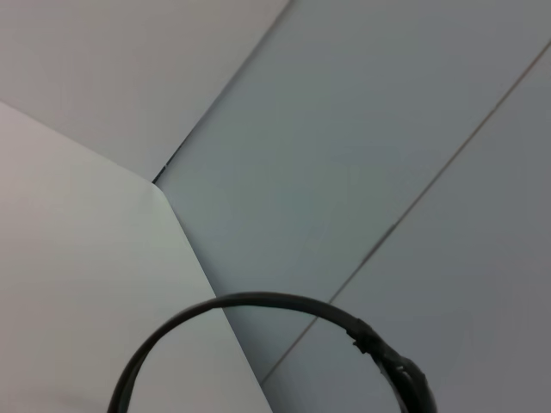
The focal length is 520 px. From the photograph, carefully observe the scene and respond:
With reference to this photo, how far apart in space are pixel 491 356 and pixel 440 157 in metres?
0.187

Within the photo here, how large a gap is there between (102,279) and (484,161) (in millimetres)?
354

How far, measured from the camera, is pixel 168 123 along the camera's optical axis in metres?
0.755

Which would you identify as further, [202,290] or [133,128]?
[133,128]

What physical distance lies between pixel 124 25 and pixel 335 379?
492 millimetres

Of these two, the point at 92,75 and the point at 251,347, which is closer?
the point at 251,347

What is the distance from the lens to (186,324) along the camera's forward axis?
0.503m

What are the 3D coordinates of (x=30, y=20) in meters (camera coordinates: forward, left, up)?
(0.615, 0.293, 0.220)

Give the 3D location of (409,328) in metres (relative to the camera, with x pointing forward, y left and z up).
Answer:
(0.449, -0.110, -0.103)

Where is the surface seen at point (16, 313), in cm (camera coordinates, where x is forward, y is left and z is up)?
(35.7, 17.9, -7.2)

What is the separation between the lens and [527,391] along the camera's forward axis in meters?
0.369

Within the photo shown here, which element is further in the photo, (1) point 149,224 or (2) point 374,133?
(1) point 149,224

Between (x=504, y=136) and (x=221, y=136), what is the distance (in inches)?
15.60

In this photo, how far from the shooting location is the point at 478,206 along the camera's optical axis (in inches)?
17.66

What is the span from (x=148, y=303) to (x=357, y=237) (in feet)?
0.693

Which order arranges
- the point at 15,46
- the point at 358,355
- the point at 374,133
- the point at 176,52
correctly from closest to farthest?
1. the point at 358,355
2. the point at 374,133
3. the point at 15,46
4. the point at 176,52

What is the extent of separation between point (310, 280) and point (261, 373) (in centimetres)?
10.8

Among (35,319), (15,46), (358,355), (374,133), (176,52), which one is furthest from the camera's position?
(176,52)

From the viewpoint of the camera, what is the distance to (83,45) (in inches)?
25.73

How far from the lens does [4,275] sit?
381 mm

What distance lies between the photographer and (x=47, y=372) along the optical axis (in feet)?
1.087

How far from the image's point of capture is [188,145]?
0.784 meters

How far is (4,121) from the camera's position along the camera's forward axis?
0.606 meters
